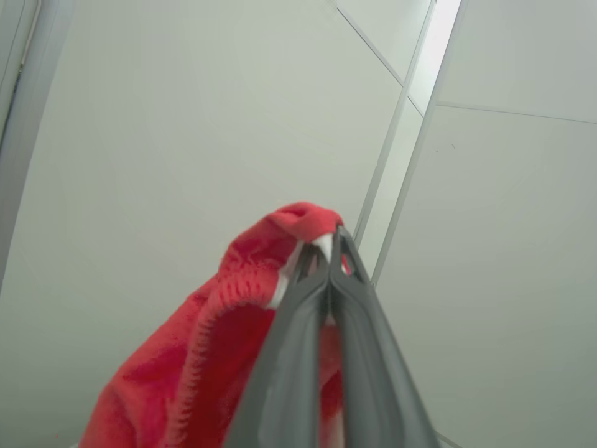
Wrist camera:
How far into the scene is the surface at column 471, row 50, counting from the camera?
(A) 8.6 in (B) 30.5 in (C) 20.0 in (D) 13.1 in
B
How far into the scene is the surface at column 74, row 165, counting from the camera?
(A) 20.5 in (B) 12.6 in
A
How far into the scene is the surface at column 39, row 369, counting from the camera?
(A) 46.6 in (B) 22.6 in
B
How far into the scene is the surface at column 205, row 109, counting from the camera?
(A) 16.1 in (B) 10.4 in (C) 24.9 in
C
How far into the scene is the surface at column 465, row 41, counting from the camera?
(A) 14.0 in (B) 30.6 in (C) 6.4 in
B
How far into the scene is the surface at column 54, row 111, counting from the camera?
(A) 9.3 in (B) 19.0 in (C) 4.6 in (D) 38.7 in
B
